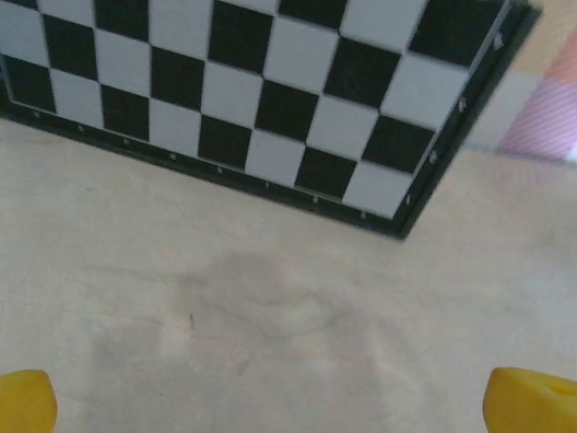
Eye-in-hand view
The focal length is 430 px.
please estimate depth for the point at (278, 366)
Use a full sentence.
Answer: The point at (278, 366) lies at roughly 247 millimeters from the camera.
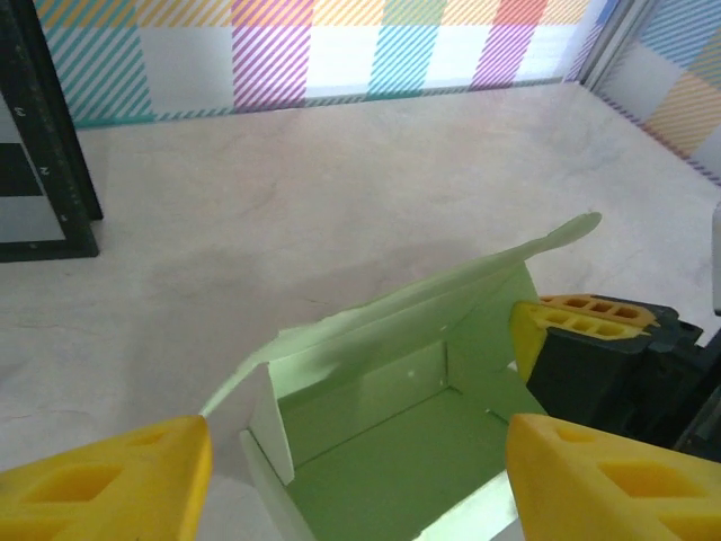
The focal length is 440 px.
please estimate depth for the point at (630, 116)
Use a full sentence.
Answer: The point at (630, 116) lies at roughly 724 millimeters from the camera.
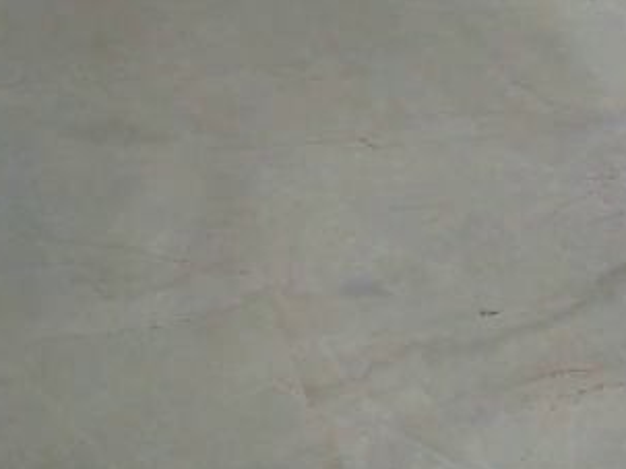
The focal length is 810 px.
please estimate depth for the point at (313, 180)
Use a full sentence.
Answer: The point at (313, 180) lies at roughly 253 millimeters from the camera.
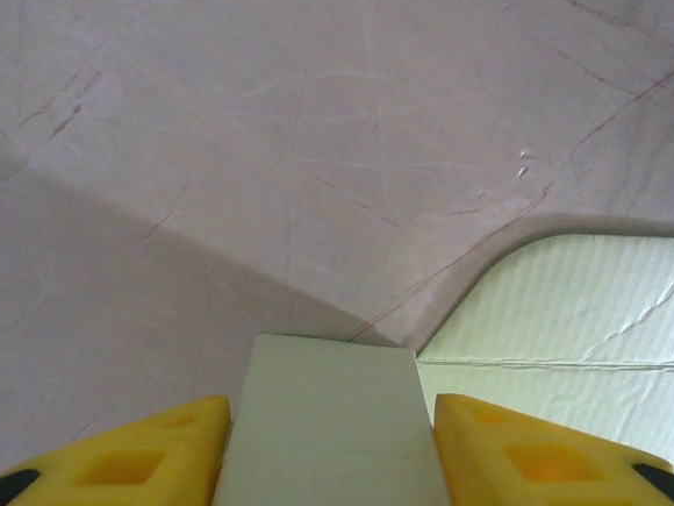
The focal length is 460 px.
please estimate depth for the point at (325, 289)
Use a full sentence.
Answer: The point at (325, 289) lies at roughly 111 millimeters from the camera.
